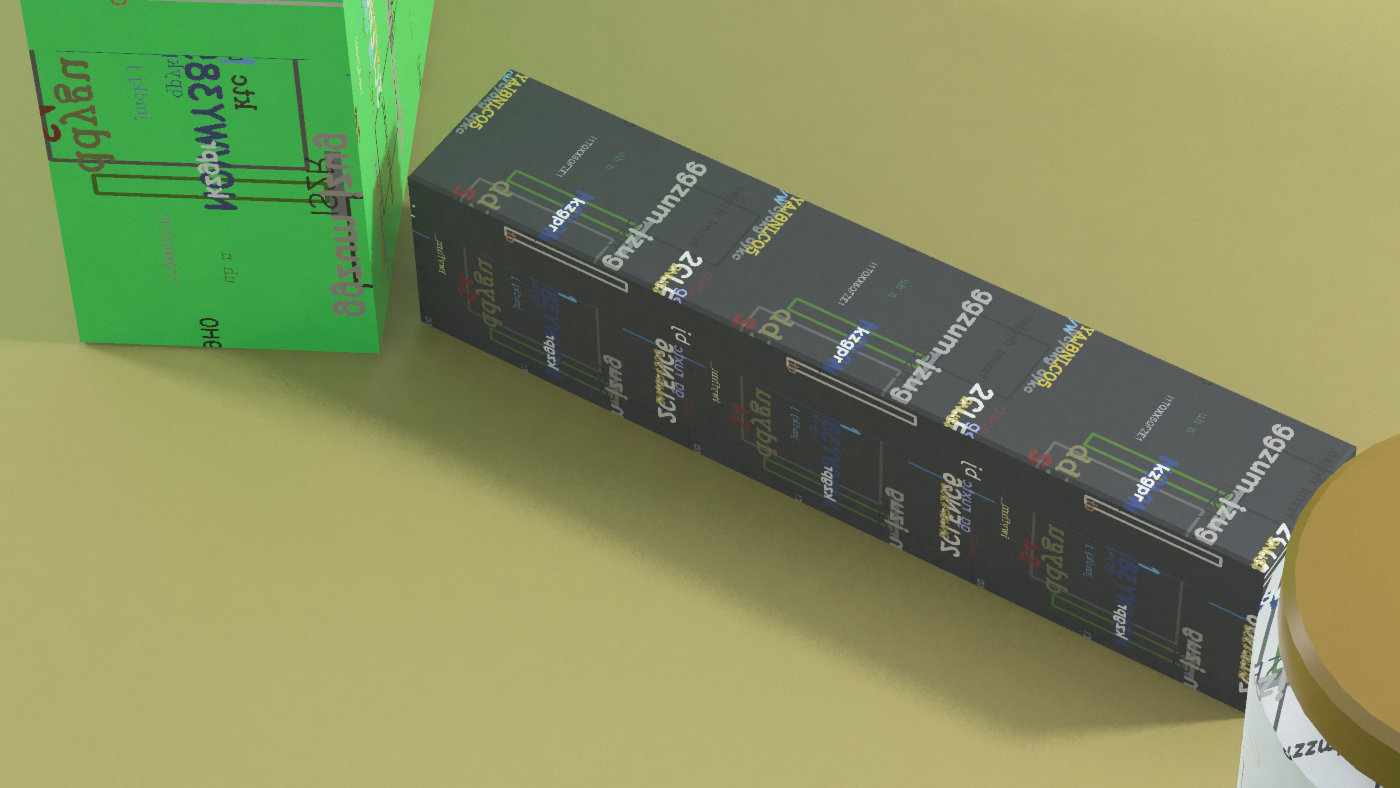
d(pixel (1243, 686), the box @ (866, 379)) (centimetres):
9.3
the box @ (866, 379) distance to camera (centimetres):
90.1
range to pixel (1333, 48) (centimetres):
102.3
farther item, pixel (1160, 11) vs pixel (1243, 686):
pixel (1160, 11)
pixel (451, 250) z distance from camera (centimetres):
94.9
sensor-to-pixel (966, 536) distance (centimetres):
91.4
